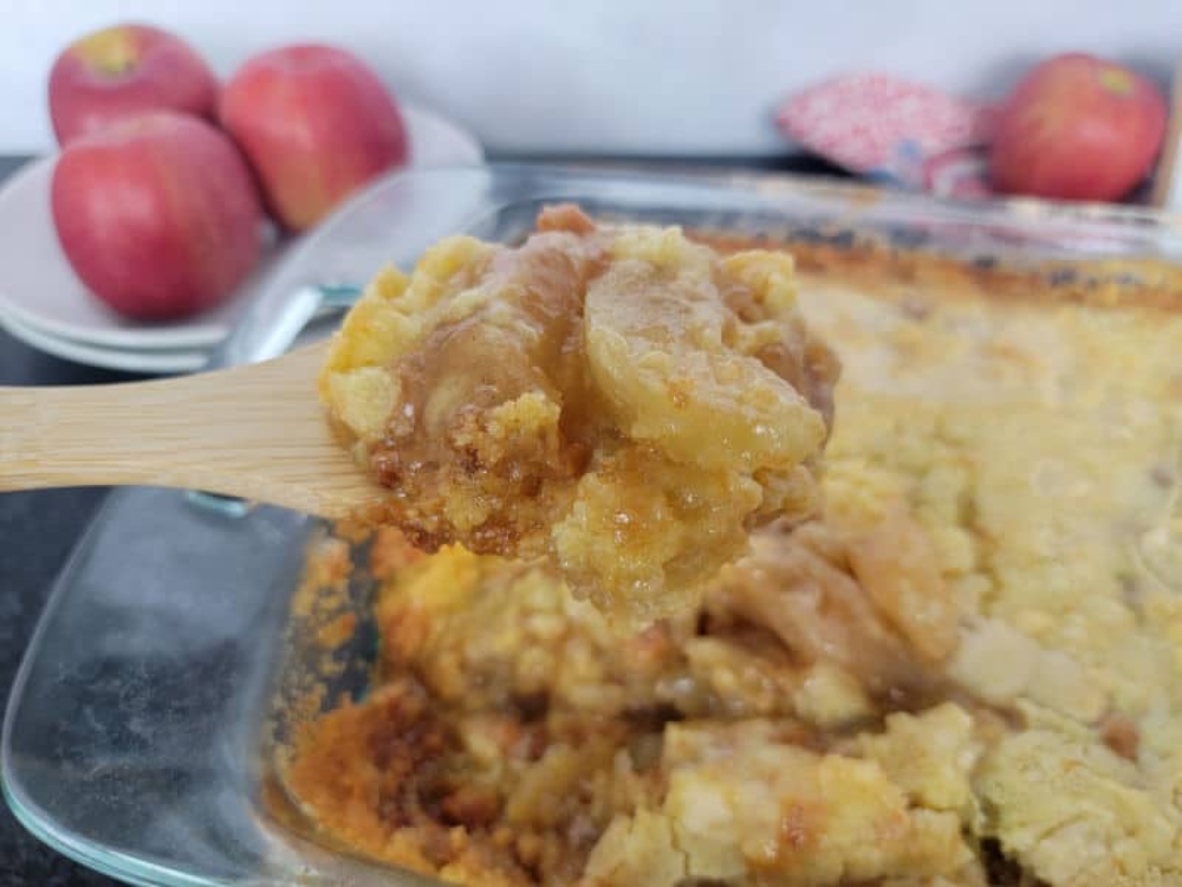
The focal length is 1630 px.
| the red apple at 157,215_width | 0.077 meters. |
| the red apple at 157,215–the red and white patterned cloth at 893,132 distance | 0.309 meters. |
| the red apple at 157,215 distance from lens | 0.609 meters. |
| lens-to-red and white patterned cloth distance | 0.699 meters. |
